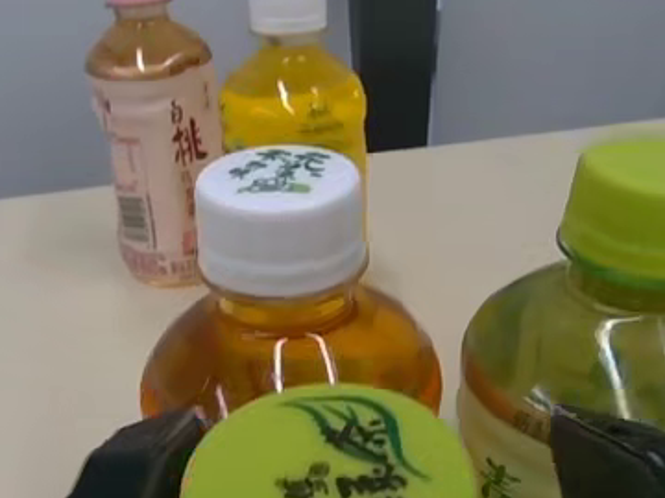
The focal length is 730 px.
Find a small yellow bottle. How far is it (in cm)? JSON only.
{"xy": [290, 96], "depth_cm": 28.2}
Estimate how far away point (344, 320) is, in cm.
13.2
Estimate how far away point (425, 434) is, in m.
0.07
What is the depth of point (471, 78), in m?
0.68
